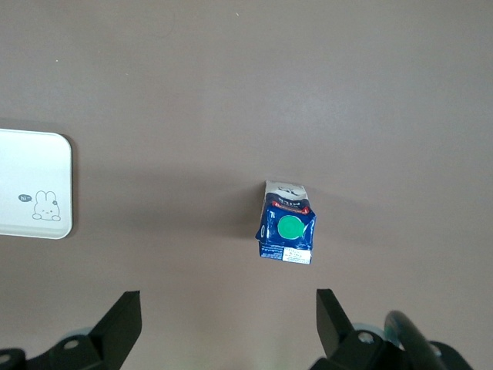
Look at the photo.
The green cap has a width of 4 centimetres.
